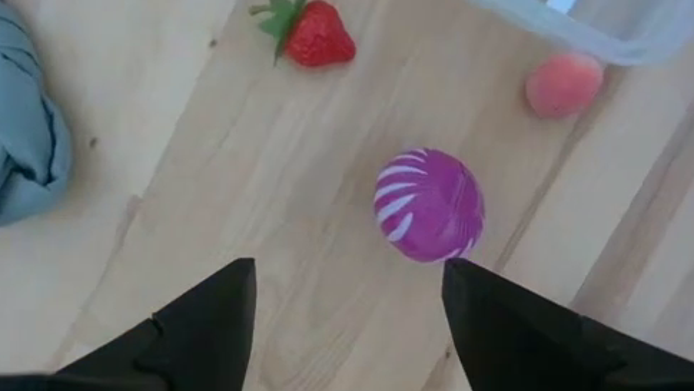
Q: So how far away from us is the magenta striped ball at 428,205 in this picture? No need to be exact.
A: 21 centimetres
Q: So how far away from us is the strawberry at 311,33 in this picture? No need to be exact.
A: 22 centimetres
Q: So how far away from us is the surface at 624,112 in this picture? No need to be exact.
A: 25 centimetres
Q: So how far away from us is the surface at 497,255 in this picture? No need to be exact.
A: 26 centimetres
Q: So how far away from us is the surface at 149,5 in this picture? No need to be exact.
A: 24 centimetres
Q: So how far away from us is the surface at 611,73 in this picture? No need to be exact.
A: 25 centimetres
